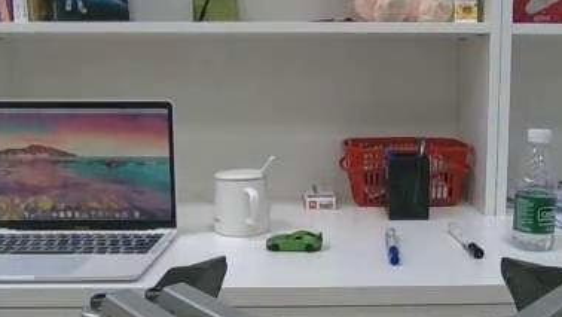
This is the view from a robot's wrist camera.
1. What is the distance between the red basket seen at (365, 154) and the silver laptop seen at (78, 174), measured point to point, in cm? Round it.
49 cm
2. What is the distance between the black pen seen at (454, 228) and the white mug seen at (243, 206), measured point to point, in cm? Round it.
34 cm
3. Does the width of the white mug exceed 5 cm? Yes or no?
Yes
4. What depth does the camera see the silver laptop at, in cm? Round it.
90 cm
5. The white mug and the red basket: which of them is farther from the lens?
The red basket
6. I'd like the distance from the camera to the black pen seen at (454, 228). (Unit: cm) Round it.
93 cm
